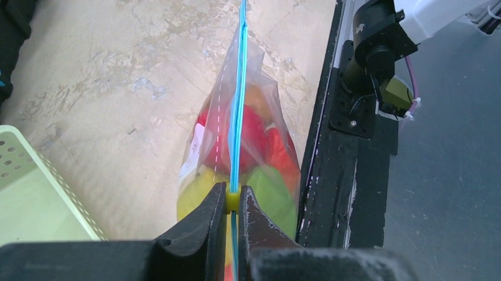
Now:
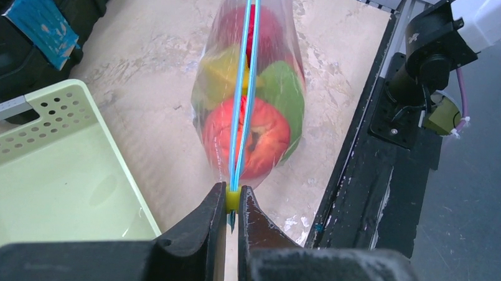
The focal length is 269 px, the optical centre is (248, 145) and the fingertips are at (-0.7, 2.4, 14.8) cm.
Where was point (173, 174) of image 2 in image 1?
[138, 205]
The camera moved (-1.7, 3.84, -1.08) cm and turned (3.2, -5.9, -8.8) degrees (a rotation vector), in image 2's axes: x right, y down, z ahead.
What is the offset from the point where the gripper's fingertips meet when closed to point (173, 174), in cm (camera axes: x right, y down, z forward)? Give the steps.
Match in image 1: (138, 205)
Lens distortion: small
Without the rotation = (138, 205) rotated by (-3.2, 5.9, 8.8) degrees = (159, 203)
Shift in y = 203 - 174 = 29 px
Pixels from centre = 203 - 145 = 58 px
Depth = (focal length * move down - pixels from centre * move ahead) / shift = (269 * 3.84 - 58 * (-1.08)) / 29 = (1032.96 - (-62.64)) / 29 = 1095.6 / 29 = 37.8 cm
Right of the camera = (x - centre x) * depth / focal length = (173 - 248) * 37.8 / 269 = -10.5 cm
Down from the camera = (y - centre y) * depth / focal length = (174 - 145) * 37.8 / 269 = 4.1 cm
Offset = (right, down, depth) - fingertips = (-10.5, 4.1, 37.8) - (-0.7, 2.4, 14.8) = (-9.8, 1.7, 23.0) cm
Between the fingers? no
